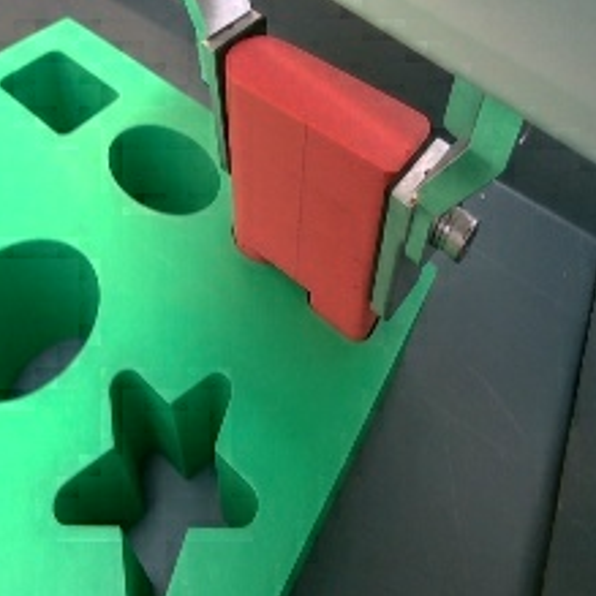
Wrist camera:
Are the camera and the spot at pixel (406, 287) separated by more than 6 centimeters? yep
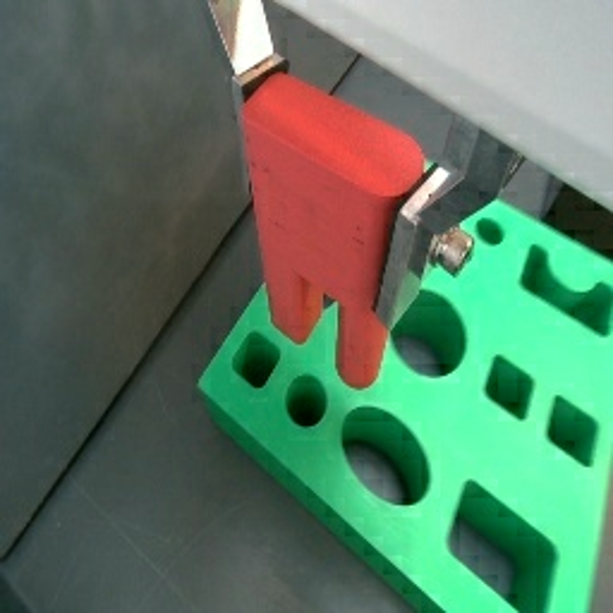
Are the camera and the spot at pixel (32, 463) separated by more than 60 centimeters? nope
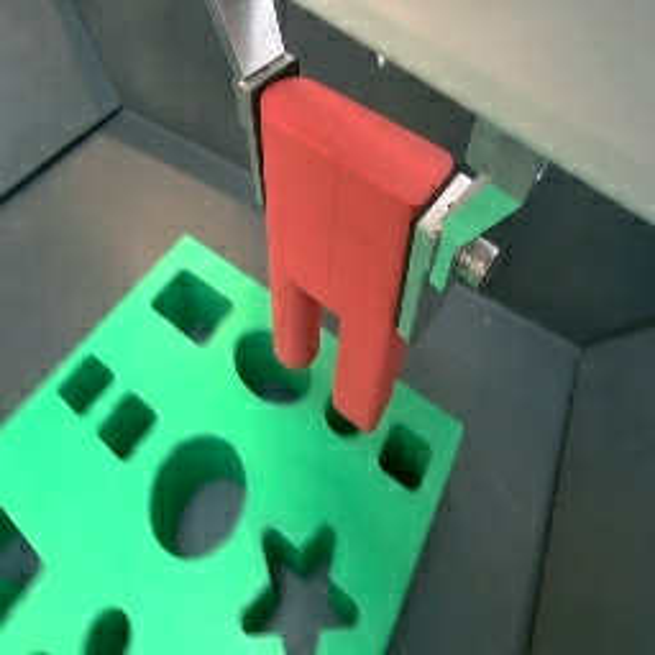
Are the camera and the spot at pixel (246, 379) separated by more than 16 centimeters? yep
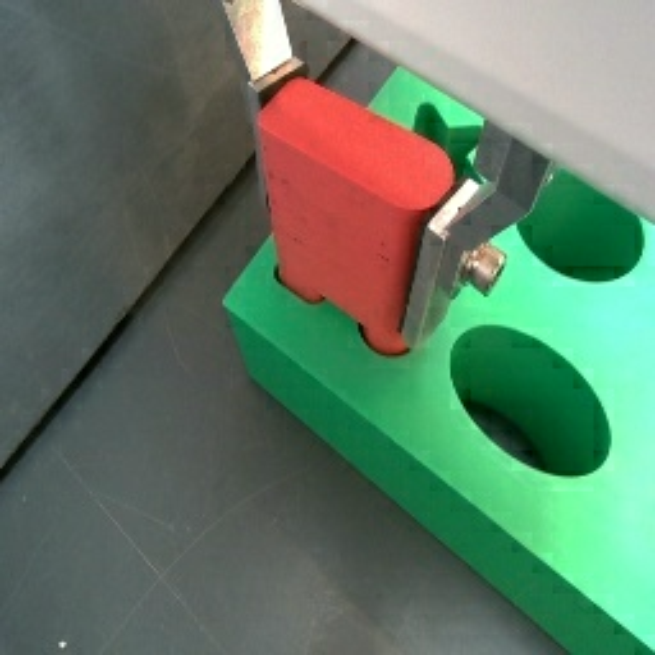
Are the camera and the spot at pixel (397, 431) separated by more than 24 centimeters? nope
